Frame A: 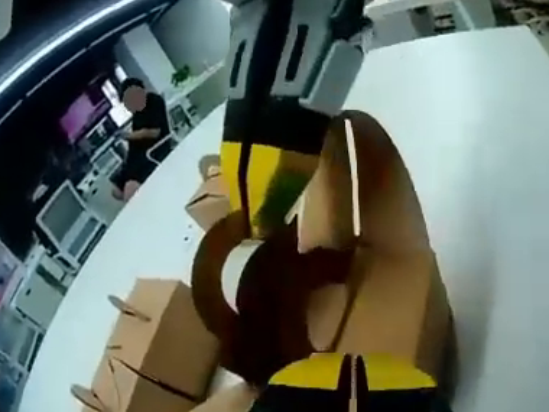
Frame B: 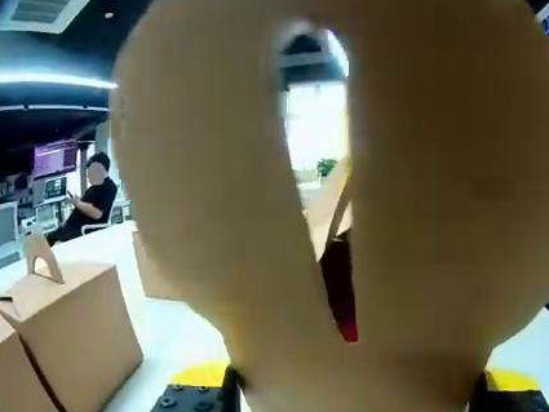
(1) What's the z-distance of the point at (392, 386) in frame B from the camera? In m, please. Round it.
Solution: The depth is 0.06 metres.
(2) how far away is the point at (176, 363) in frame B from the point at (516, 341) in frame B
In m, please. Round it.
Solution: 0.29 metres
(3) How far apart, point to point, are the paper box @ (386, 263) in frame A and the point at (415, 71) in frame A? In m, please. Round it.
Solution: Around 0.52 metres, point to point.
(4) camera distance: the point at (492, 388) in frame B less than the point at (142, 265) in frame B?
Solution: Yes
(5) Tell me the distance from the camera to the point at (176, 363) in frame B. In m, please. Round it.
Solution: About 0.18 metres from the camera.
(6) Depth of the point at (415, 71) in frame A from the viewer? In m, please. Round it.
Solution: Somewhere near 0.52 metres.
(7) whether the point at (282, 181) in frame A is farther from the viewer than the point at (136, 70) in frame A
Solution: No
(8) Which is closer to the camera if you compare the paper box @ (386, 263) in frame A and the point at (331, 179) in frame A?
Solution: The paper box @ (386, 263) in frame A, it seems.
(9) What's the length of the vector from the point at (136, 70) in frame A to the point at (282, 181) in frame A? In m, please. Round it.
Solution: roughly 6.30 metres
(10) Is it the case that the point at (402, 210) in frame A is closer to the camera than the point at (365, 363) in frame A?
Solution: No
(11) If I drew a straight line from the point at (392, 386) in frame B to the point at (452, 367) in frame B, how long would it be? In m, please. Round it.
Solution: 0.02 metres or so.
